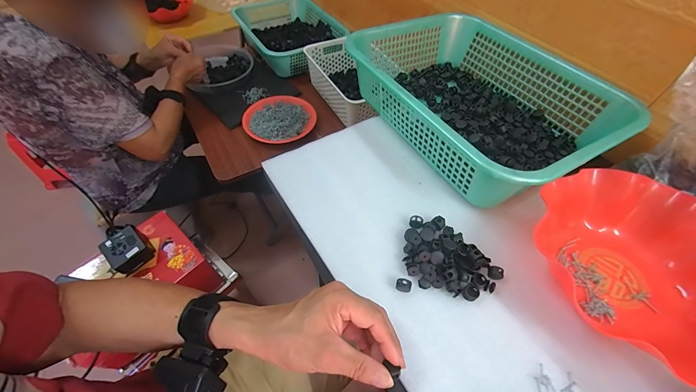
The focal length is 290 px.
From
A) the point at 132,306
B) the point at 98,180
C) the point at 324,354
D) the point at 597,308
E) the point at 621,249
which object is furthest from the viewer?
the point at 98,180

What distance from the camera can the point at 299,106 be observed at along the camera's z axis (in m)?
0.837

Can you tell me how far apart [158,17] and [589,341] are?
141.3 centimetres

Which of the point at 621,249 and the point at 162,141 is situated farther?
the point at 162,141

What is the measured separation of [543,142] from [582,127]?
0.222ft

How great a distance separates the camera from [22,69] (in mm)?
519

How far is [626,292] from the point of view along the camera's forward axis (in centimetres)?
34.1

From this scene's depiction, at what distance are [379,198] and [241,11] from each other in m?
1.064

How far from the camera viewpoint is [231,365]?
404mm

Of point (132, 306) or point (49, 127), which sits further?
point (49, 127)

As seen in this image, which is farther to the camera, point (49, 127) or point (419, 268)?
point (49, 127)

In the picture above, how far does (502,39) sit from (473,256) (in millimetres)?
443

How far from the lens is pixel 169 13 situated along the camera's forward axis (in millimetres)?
1066

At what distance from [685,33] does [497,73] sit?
247mm

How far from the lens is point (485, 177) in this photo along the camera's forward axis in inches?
13.93

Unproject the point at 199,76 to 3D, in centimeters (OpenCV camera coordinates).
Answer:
(-41.4, -33.1, 81.8)

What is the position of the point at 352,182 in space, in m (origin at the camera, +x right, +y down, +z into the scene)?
(0.006, -0.020, 0.428)

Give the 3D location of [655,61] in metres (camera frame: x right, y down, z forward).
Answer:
(0.415, -0.181, 0.396)

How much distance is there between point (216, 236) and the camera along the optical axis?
1101mm

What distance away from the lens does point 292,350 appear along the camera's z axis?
24.7 centimetres

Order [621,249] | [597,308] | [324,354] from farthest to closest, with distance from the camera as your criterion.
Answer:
1. [621,249]
2. [597,308]
3. [324,354]

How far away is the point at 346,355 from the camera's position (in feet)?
0.818

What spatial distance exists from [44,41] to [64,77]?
6.1 centimetres
